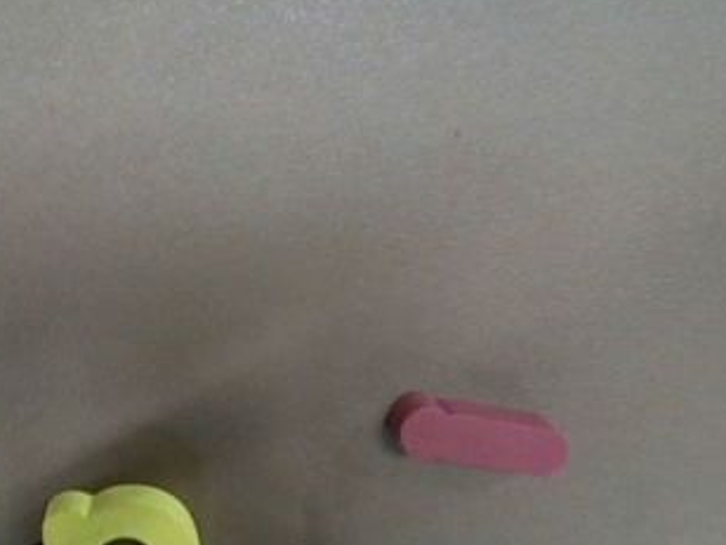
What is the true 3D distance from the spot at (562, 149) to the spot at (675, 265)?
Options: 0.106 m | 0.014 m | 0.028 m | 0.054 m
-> 0.028 m
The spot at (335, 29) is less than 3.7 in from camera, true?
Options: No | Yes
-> No
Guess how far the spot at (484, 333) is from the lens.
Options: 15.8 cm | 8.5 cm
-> 15.8 cm
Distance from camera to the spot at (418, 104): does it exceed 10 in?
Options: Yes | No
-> No
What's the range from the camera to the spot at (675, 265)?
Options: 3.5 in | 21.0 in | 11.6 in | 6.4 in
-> 6.4 in
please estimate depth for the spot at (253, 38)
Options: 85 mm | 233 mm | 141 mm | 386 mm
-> 141 mm
